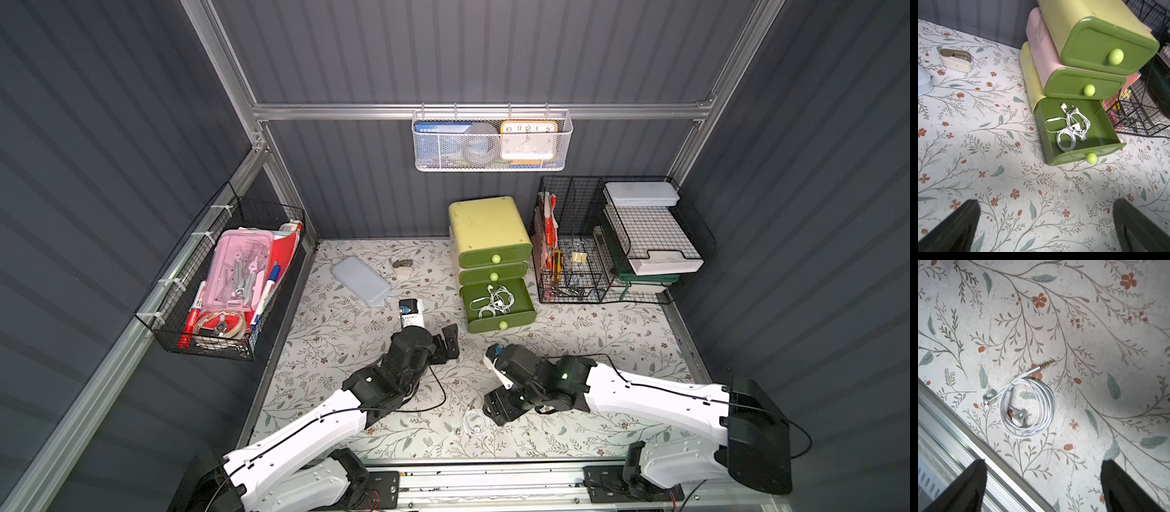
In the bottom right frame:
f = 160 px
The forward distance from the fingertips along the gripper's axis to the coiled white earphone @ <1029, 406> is 9.3 cm.
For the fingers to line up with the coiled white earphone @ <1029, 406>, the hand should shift 2.1 cm left.
